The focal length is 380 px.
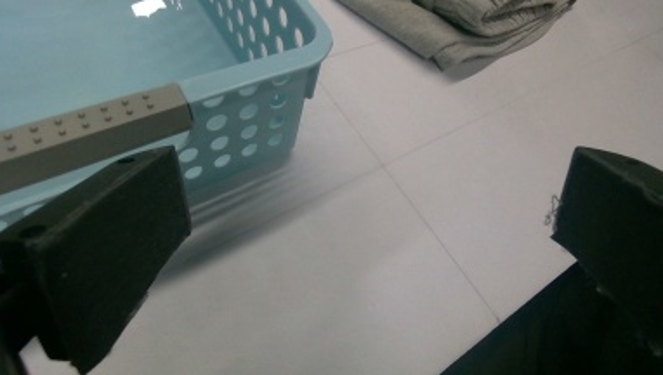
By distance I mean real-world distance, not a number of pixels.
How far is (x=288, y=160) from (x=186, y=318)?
9.7 centimetres

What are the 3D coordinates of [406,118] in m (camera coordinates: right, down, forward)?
(0.050, -0.045, 0.248)

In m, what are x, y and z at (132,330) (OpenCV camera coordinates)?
(-0.084, 0.061, 0.160)

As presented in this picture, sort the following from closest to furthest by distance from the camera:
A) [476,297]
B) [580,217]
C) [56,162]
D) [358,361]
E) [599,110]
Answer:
[580,217]
[56,162]
[358,361]
[476,297]
[599,110]

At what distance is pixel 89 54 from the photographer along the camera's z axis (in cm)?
23.1

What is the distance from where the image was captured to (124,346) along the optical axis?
0.157 m

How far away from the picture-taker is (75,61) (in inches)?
8.94

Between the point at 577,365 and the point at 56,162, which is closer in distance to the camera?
the point at 56,162

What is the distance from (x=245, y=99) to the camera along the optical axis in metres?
0.153

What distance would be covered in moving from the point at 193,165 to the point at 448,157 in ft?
0.497

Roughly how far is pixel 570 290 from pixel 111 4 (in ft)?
1.121

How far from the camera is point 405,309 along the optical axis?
0.184 metres

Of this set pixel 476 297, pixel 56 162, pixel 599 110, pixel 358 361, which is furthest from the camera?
pixel 599 110

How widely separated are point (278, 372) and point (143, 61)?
0.198 m

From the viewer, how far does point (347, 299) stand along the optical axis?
182mm

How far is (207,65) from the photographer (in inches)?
9.54

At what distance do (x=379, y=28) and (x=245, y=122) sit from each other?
172 mm

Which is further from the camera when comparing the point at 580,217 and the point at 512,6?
the point at 512,6

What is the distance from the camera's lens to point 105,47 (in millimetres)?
236

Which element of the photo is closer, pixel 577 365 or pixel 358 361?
pixel 358 361

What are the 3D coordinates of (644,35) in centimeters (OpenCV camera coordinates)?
(29.6, -14.3, 34.6)

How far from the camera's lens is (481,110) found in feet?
0.863

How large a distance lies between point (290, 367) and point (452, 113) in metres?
0.189
